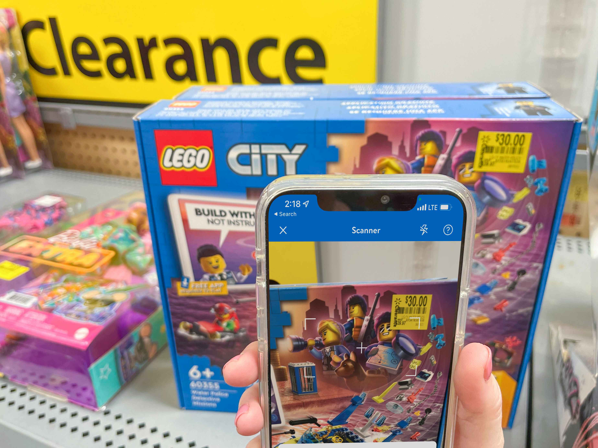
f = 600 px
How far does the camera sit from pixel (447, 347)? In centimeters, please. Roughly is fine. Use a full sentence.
From where the picture was taken, pixel (447, 347) is about 32 cm away.
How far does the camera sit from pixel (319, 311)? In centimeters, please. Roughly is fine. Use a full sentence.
From where the picture was taken, pixel (319, 311) is about 32 cm away.
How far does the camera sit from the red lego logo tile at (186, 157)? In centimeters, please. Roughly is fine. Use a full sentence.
From where the picture was taken, the red lego logo tile at (186, 157) is about 37 cm away.
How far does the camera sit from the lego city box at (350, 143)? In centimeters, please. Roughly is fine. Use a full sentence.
From where the picture was taken, the lego city box at (350, 143) is about 36 cm away.
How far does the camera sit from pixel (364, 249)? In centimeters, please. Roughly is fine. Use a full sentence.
From where the picture was taken, pixel (364, 249) is about 31 cm away.
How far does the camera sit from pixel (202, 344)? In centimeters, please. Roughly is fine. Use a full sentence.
From where the picture was taken, pixel (202, 344) is about 42 cm away.
